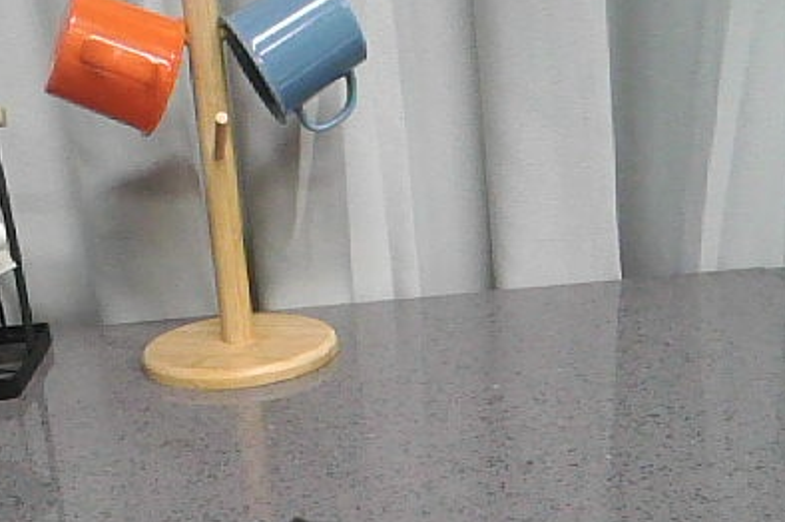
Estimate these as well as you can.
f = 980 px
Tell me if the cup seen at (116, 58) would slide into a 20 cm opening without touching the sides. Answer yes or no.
yes
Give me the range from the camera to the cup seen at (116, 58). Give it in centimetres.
58.5 cm
